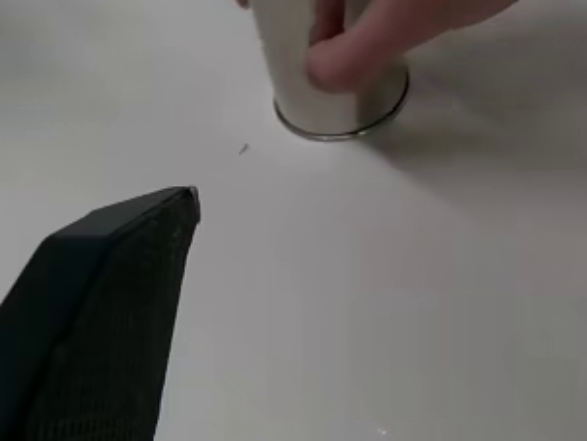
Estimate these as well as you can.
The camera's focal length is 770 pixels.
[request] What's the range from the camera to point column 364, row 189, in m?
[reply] Approx. 0.282 m.
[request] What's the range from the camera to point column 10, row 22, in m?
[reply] Approx. 0.407 m.
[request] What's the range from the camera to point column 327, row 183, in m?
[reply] Approx. 0.289 m.
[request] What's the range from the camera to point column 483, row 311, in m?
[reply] Approx. 0.241 m.
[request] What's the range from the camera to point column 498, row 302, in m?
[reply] Approx. 0.241 m.
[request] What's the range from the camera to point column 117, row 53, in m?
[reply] Approx. 0.368 m.
